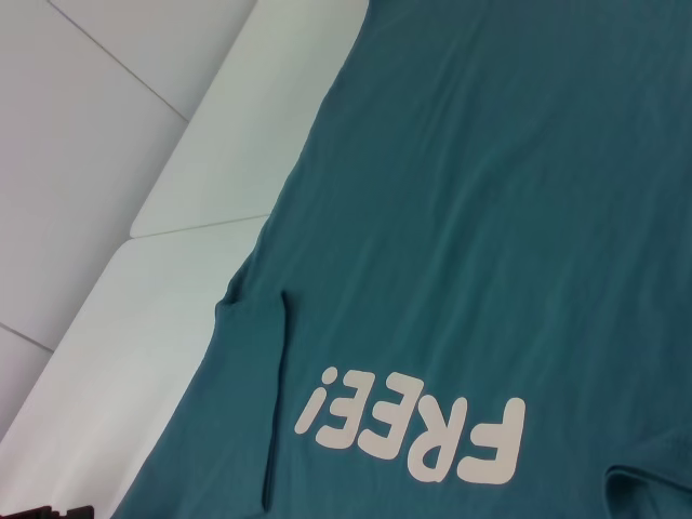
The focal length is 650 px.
- the camera and the lettering located at [429, 441] more than 200 millimeters apart?
= Yes
- Could you tell me how far apart the lettering located at [429, 441] and the surface at [161, 40] really are? I need it in mm.
= 775
- For my depth test, please say which of the surface at [318, 205] and the surface at [522, 183] is the farther object.
= surface at [318, 205]
